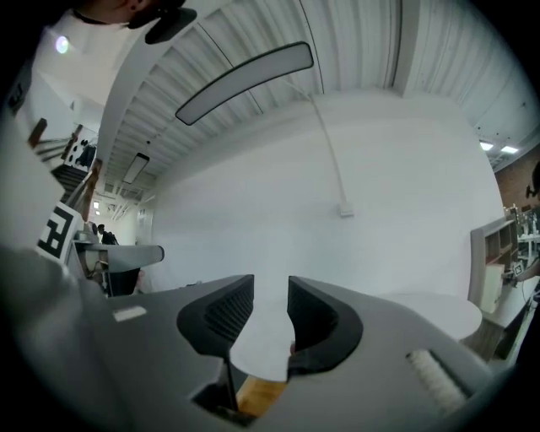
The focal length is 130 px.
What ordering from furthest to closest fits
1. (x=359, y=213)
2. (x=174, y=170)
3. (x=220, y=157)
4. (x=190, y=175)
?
(x=174, y=170) → (x=190, y=175) → (x=220, y=157) → (x=359, y=213)

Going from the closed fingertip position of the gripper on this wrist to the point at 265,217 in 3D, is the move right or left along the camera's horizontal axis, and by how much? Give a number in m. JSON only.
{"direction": "left", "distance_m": 0.052}

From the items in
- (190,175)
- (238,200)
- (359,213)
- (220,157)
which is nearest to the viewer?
(359,213)

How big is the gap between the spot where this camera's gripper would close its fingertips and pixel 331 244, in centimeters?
79.6

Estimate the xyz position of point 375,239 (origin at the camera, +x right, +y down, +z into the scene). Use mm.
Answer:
(659, 162, 681)

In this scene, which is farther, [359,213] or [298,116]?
[298,116]

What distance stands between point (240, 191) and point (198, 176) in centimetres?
76.7

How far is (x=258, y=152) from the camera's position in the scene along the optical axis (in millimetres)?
1147

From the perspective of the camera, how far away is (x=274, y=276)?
2.897 feet

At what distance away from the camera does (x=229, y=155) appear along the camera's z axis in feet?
4.270

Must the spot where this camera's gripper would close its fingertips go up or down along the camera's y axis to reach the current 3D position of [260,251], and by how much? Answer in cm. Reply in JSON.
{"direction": "down", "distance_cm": 24.1}

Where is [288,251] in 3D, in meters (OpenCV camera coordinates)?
(0.115, 0.263, 0.880)

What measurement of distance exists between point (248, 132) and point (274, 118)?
0.324 metres

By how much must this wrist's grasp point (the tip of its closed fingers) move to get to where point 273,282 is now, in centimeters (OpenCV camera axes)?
(1.4, 45.4, 77.1)

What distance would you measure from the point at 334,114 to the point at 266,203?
1048 mm

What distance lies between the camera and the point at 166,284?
55.90 inches

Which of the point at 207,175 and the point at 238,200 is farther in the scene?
the point at 207,175

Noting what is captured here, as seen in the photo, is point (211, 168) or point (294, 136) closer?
point (294, 136)

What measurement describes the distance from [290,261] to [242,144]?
1.241 meters

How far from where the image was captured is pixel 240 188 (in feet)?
3.744

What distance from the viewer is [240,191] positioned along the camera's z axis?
113.6 centimetres

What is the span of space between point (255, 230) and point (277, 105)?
1.377 metres

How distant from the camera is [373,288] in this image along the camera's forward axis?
2.046 ft

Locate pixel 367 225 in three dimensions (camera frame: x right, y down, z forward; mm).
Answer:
(617, 76, 715)

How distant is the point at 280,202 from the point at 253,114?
1.170 m

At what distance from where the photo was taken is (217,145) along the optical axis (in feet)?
4.709

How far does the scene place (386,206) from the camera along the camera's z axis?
681 mm
